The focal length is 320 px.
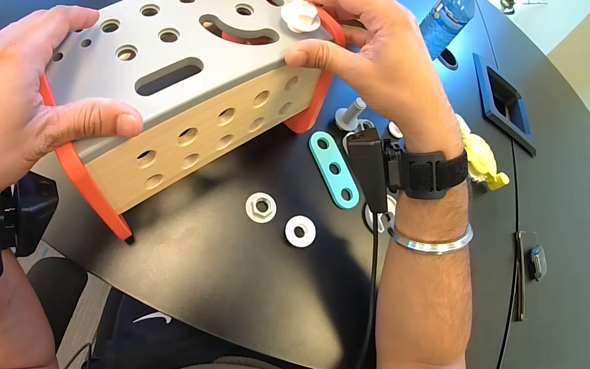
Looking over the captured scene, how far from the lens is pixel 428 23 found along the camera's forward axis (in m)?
0.48

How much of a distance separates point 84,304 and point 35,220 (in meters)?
0.90

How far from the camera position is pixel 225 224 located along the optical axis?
0.33m

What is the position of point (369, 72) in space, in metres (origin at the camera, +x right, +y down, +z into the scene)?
(0.055, -0.078, 0.210)

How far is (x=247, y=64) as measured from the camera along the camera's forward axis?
0.21 m

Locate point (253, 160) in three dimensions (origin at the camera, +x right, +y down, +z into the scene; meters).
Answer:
(-0.054, -0.031, 0.411)

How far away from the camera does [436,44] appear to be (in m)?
0.49

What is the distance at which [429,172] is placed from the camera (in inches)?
8.66

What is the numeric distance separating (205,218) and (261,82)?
15.9cm

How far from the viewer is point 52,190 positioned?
0.16m

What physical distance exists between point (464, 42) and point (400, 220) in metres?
0.65

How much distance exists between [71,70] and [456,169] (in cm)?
28.7

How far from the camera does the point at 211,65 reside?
20.2 centimetres

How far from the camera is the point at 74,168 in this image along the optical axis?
0.15 meters

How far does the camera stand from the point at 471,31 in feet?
2.31

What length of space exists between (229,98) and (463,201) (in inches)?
7.88

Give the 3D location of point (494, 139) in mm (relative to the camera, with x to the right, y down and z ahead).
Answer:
(414, -82, 553)
